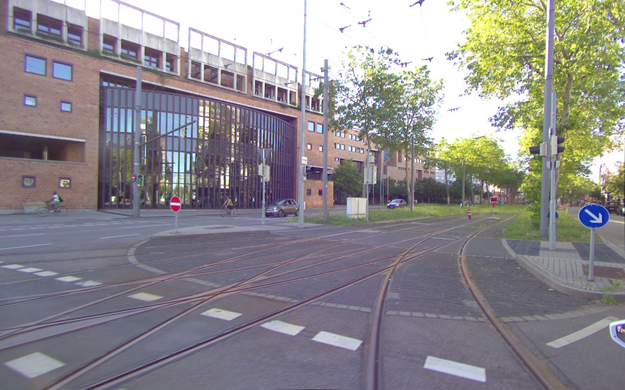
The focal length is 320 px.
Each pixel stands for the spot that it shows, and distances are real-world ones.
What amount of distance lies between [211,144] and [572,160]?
65844 mm

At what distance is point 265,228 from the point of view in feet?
42.9

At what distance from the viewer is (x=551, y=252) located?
7169mm

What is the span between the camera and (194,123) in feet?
111

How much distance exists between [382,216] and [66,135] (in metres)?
28.7

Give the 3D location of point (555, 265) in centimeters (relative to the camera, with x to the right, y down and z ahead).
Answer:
(443, 121, 591)

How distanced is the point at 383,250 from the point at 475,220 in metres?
13.1

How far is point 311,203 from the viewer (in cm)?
4903

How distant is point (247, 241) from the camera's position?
9519mm

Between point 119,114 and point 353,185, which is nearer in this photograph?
point 119,114

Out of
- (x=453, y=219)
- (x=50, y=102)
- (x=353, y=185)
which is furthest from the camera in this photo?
(x=353, y=185)

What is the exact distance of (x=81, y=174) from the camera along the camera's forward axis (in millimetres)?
29646

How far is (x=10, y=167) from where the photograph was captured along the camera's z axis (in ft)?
86.7

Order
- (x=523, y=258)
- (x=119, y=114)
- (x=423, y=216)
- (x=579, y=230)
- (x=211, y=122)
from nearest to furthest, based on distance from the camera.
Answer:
(x=523, y=258)
(x=579, y=230)
(x=423, y=216)
(x=119, y=114)
(x=211, y=122)

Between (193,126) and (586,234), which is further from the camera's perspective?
(193,126)

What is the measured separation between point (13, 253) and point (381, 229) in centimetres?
1145

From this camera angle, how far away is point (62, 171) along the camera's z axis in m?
28.7

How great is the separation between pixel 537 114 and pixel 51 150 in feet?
147

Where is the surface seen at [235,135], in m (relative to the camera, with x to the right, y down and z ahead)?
(-9.14, -6.87, 36.98)

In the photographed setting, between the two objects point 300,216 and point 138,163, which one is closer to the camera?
point 300,216

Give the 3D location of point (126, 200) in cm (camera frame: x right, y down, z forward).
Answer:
(-1843, 31, 3127)

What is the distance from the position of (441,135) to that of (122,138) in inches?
1683

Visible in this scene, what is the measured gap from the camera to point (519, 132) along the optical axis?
1643 inches
